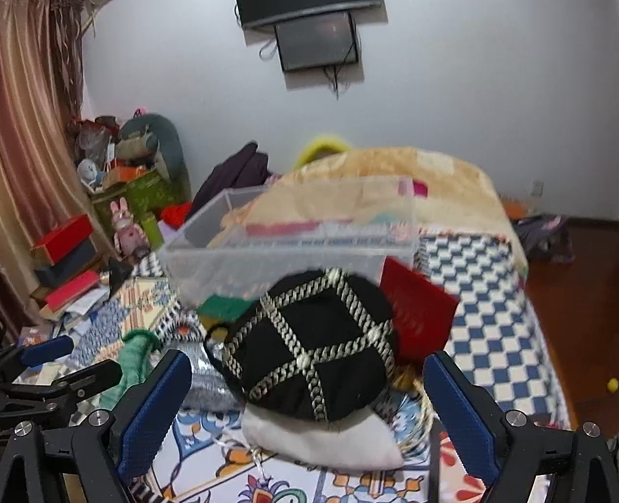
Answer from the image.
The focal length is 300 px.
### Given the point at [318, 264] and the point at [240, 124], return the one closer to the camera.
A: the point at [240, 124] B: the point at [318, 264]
B: the point at [318, 264]

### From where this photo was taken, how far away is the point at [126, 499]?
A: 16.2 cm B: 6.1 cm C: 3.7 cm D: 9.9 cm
C: 3.7 cm

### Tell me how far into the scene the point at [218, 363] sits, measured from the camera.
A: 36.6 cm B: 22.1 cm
B: 22.1 cm

